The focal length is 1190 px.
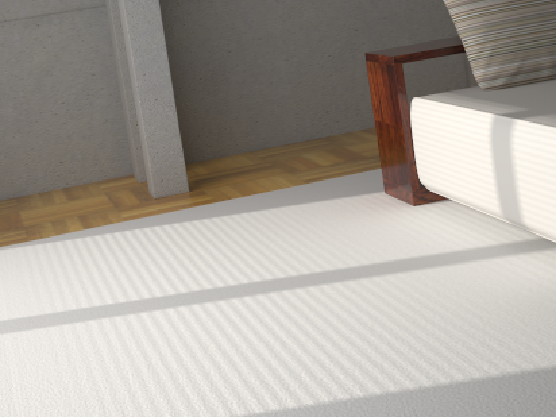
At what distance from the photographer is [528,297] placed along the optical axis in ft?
13.4

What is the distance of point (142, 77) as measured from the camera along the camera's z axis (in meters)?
6.64

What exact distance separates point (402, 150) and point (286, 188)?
1.06m

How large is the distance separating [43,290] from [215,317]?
1.08 meters

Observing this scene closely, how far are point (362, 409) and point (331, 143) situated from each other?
14.5 feet

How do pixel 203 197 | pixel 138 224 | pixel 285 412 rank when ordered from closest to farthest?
pixel 285 412
pixel 138 224
pixel 203 197

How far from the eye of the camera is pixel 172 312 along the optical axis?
15.0ft

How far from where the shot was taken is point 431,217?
5.37 meters

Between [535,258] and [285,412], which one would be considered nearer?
[285,412]

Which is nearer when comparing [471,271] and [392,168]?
[471,271]

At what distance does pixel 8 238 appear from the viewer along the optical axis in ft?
20.9

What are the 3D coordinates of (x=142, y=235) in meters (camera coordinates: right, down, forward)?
(-0.66, 0.13, 5.93)

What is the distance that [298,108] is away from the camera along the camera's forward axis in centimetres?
790

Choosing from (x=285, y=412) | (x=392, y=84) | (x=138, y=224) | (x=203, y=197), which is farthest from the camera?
(x=203, y=197)

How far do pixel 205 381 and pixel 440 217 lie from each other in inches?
73.8

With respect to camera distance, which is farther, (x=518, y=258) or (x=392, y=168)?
(x=392, y=168)

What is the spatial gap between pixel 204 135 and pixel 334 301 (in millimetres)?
3537

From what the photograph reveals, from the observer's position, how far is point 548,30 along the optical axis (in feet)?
17.5

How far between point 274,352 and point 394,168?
6.66ft

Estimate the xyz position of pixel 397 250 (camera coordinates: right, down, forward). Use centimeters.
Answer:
(49, 17, 493)

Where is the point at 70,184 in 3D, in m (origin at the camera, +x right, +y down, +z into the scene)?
(-1.30, -0.16, 7.60)

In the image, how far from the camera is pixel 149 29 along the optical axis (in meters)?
6.61

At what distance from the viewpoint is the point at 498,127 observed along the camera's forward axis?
4.61m
